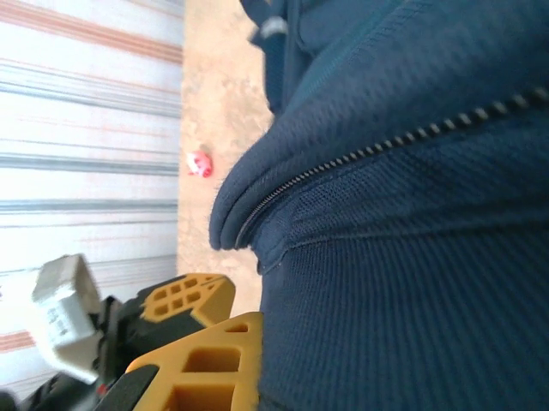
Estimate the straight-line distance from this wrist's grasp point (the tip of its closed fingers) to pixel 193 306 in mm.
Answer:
148

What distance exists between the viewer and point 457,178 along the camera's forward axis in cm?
5.7

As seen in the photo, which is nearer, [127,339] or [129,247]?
[127,339]

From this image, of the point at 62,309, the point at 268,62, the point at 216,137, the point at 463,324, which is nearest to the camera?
the point at 463,324

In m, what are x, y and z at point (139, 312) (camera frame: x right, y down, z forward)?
(-0.096, 0.076, 0.235)

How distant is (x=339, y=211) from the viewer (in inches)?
2.94

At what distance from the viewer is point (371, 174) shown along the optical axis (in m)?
0.068

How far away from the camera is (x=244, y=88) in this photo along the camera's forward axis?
44.1 cm

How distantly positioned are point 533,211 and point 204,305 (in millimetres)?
209

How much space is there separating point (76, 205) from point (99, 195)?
4.0 cm

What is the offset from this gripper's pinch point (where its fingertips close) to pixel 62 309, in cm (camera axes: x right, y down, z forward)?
(-11.5, 2.1, 8.4)

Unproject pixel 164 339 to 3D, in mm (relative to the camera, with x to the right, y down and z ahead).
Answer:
(-73, 89, 218)

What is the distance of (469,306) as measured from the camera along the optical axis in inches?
1.86

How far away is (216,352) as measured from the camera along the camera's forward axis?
0.072 meters

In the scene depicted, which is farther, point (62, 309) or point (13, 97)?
point (13, 97)

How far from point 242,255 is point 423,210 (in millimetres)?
403

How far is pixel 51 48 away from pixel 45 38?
1.4 cm

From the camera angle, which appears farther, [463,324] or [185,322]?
[185,322]

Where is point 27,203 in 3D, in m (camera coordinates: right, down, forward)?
(-0.411, -0.002, 0.547)

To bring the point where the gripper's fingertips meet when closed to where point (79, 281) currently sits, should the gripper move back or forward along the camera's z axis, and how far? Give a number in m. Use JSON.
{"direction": "forward", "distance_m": 0.101}

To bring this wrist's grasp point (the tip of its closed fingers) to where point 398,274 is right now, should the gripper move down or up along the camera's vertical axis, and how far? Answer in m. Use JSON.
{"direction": "up", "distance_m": 0.023}

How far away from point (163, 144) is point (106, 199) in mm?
150

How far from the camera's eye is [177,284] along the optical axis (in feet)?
0.830

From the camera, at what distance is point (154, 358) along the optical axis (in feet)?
0.215

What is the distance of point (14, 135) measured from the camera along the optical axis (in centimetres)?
52.5

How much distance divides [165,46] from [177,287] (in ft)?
1.813

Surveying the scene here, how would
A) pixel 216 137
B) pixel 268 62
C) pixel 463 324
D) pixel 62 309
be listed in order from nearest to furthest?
pixel 463 324 → pixel 62 309 → pixel 268 62 → pixel 216 137
